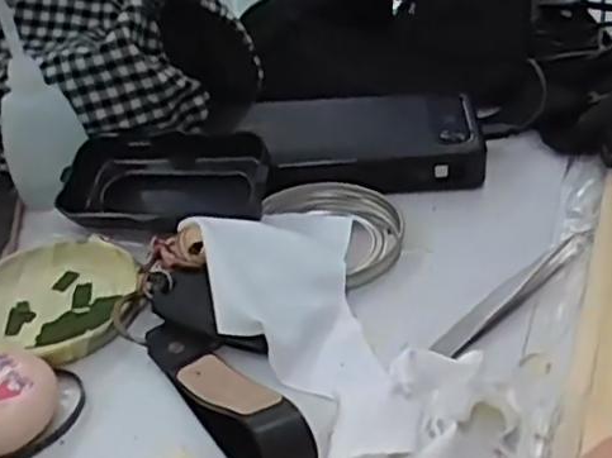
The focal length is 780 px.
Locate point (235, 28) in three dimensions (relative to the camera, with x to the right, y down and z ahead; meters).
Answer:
(-0.044, -0.123, 0.481)

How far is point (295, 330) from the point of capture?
320mm

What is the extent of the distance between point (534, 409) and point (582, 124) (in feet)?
0.672

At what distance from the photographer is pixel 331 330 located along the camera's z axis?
32.7 cm

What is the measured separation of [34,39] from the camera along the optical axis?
466 millimetres

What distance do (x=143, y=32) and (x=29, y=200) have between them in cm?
11.5

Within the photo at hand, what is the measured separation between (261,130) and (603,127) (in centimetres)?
19.1

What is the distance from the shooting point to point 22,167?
0.423 m

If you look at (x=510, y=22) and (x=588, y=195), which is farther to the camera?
(x=510, y=22)

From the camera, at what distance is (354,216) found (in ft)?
1.320

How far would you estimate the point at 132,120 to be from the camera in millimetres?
441

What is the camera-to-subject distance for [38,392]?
0.296m

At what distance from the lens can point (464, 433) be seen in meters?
0.281

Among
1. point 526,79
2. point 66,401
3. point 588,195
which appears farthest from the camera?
point 526,79

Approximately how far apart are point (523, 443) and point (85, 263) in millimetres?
223

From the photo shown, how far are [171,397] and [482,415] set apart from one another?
122mm

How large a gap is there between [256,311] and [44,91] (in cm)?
17.8

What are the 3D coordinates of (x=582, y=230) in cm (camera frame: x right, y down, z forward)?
(13.5, 0.1, 38.1)

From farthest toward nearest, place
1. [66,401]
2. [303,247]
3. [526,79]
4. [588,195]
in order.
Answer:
[526,79] → [588,195] → [303,247] → [66,401]

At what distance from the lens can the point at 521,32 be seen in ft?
1.633

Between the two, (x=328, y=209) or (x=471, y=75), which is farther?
(x=471, y=75)

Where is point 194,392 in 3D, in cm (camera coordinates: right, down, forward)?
(-4.3, 6.4, 30.3)

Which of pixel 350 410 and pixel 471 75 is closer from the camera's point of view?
pixel 350 410
